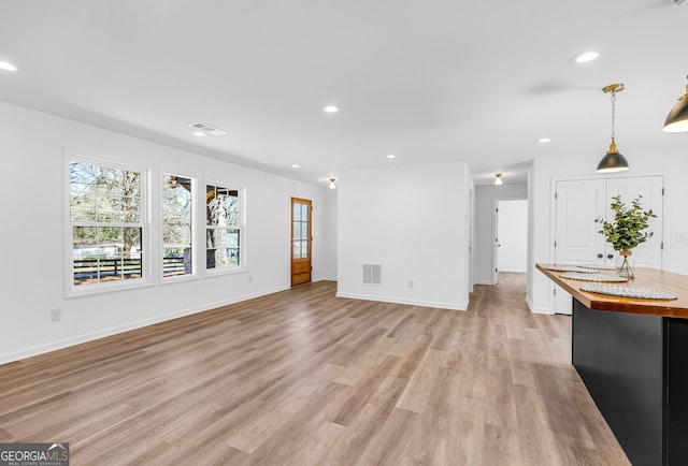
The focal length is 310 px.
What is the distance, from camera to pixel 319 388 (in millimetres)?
2688

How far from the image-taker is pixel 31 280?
331cm

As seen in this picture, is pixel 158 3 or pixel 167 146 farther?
pixel 167 146

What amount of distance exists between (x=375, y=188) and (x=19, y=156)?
496 centimetres

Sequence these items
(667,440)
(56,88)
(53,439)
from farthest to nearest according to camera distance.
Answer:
(56,88) > (53,439) > (667,440)

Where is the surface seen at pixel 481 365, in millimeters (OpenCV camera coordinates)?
(1391, 1347, 3178)

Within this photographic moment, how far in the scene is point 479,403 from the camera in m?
2.47

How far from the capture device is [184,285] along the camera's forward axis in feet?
16.4

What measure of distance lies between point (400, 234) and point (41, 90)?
5.10 metres

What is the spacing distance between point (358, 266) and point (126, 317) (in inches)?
154

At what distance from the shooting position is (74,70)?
7.98 feet

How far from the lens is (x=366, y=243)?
6.29 m

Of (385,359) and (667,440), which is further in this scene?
(385,359)

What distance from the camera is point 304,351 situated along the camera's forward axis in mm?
3502

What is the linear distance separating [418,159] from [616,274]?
3.26 meters

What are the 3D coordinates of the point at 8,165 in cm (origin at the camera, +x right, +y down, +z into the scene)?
(-340, -68, 317)

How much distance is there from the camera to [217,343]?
148 inches

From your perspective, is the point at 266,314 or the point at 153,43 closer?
the point at 153,43

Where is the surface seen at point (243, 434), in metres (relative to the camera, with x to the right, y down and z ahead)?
(-0.67, 1.33, 2.07)

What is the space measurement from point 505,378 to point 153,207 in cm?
485

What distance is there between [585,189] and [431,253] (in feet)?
8.48

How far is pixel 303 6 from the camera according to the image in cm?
173

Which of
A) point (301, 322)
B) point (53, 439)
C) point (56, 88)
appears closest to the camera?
point (53, 439)
